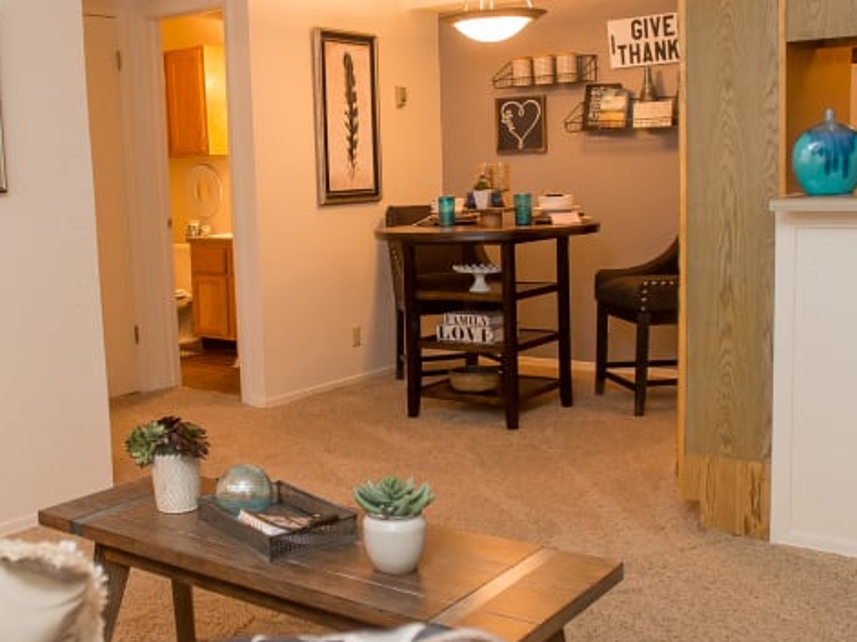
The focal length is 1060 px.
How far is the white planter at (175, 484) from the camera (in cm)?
243.6
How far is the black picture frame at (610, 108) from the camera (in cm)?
589.5
